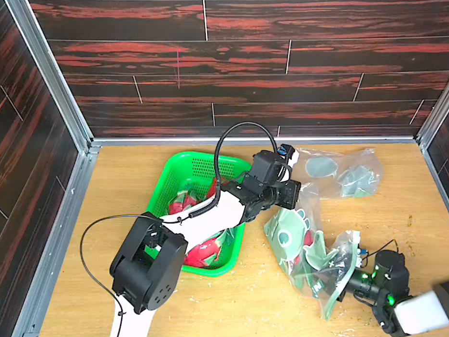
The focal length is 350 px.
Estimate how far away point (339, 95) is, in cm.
110.3
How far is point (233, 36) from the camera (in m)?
0.948
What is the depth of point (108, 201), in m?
1.092
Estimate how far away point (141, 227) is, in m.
0.543
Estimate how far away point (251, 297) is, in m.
0.895
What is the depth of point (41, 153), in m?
1.010
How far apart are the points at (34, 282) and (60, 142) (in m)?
0.420
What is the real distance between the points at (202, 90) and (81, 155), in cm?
52.1
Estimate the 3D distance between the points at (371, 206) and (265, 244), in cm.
35.0
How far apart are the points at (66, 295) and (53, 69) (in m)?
0.626
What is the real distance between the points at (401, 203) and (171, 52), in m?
0.809
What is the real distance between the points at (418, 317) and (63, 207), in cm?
100.9
